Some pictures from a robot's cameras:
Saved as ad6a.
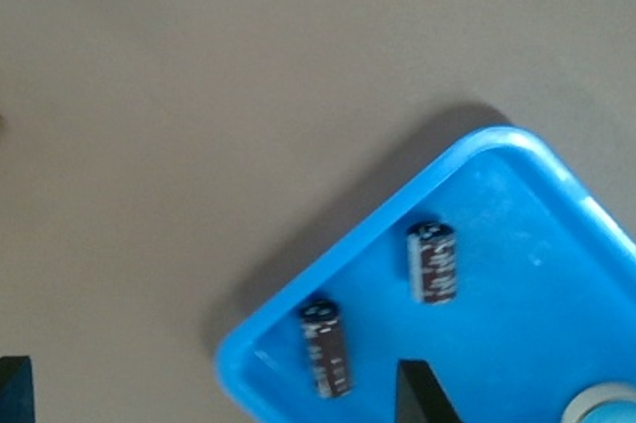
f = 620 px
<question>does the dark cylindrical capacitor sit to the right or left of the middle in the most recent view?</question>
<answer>Right.</answer>
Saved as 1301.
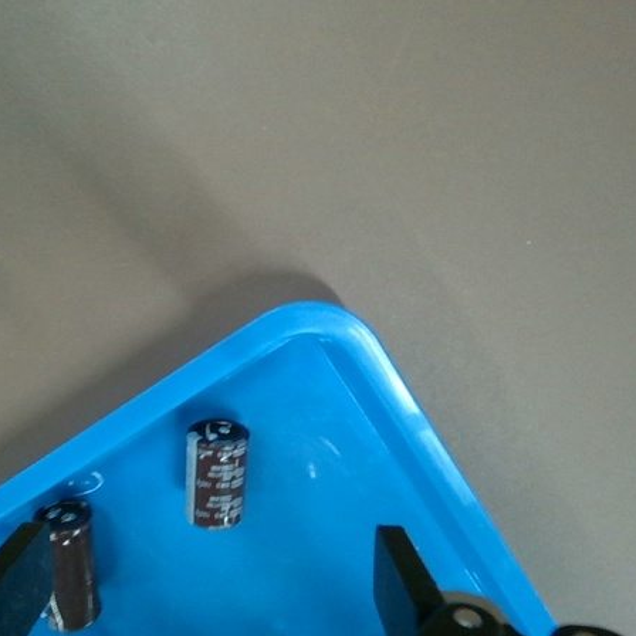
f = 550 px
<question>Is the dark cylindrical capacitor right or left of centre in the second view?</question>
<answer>Left.</answer>
